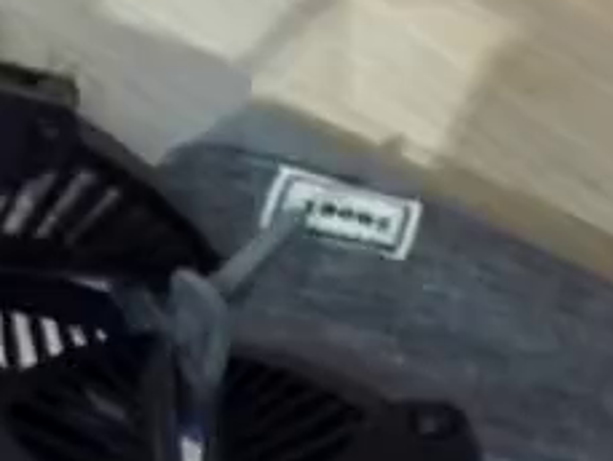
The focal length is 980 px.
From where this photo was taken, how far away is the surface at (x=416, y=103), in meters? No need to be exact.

0.29 meters

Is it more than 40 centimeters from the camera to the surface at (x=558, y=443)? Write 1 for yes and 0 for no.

0

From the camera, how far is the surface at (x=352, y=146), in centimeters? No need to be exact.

29 centimeters

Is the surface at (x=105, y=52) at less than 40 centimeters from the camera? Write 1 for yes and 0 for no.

1

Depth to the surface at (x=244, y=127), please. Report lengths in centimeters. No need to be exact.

29 centimeters

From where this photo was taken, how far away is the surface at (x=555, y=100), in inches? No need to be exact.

11 inches

